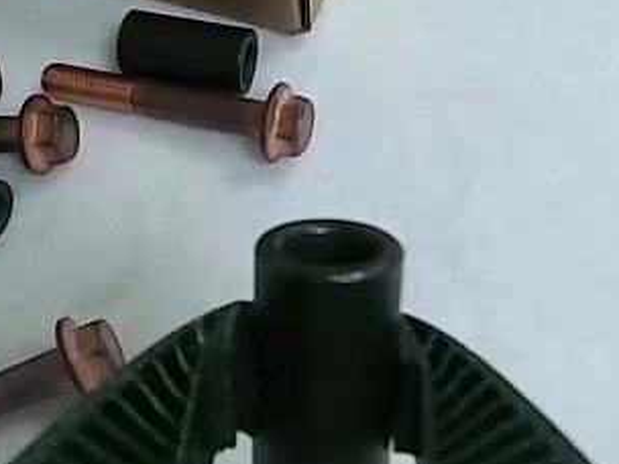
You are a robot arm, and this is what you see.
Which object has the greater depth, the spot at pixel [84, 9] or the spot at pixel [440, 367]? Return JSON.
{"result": "spot at pixel [84, 9]"}

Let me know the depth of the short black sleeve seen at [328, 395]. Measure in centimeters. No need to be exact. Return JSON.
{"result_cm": 13}

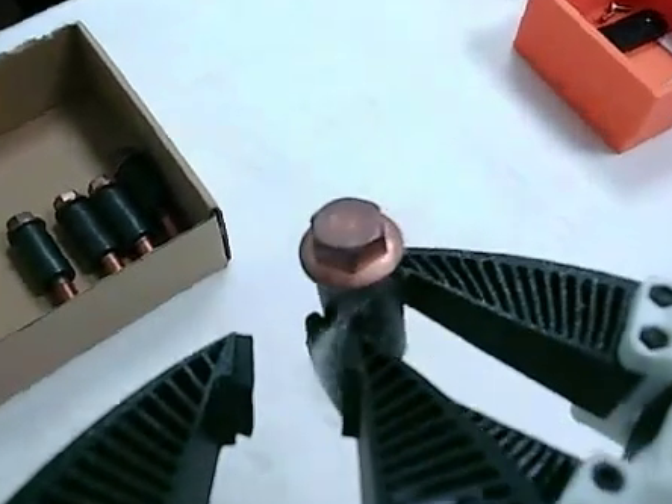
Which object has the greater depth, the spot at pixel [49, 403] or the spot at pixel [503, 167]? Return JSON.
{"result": "spot at pixel [503, 167]"}

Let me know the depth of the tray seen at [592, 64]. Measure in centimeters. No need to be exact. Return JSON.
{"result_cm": 40}

